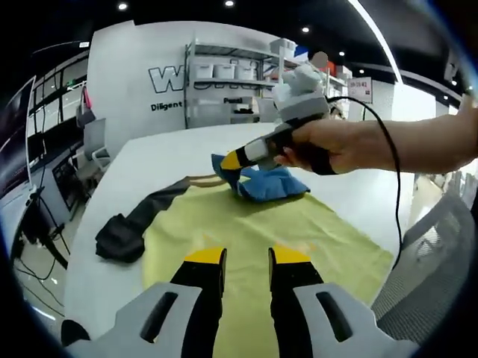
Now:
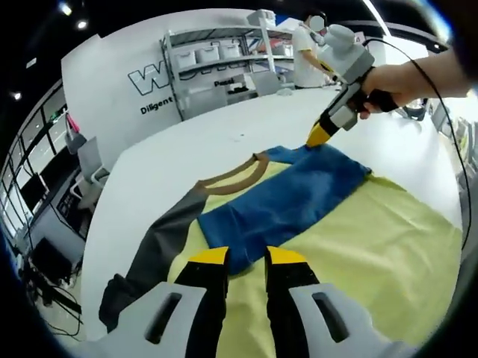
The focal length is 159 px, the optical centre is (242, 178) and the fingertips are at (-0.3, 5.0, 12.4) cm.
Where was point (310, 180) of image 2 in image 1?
[257, 189]
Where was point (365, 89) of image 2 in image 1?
[295, 137]
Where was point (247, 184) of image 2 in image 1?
[218, 183]
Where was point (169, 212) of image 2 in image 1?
[161, 190]
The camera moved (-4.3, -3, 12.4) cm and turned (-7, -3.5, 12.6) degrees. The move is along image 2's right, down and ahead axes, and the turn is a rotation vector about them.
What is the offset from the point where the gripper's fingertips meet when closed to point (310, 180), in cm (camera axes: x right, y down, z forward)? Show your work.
Match in image 1: (257, 189)
Lens distortion: too large to triangulate
Depth ≈ 21.6 cm
Right of the camera ≈ 9.8 cm
Down from the camera ≈ 0.3 cm
From the fingertips = (right, down, depth) - fingertips = (9.8, 0.3, 21.6) - (-0.3, 5.0, 12.4) = (10.1, -4.7, 9.2) cm
Between the fingers? no
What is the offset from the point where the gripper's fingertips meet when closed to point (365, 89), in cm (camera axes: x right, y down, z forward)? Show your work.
Match in image 1: (295, 137)
Lens distortion: too large to triangulate
Depth ≈ 13.3 cm
Right of the camera ≈ 15.8 cm
Down from the camera ≈ -11.4 cm
From the fingertips = (right, down, depth) - fingertips = (15.8, -11.4, 13.3) - (-0.3, 5.0, 12.4) = (16.1, -16.4, 0.9) cm
Between the fingers? no
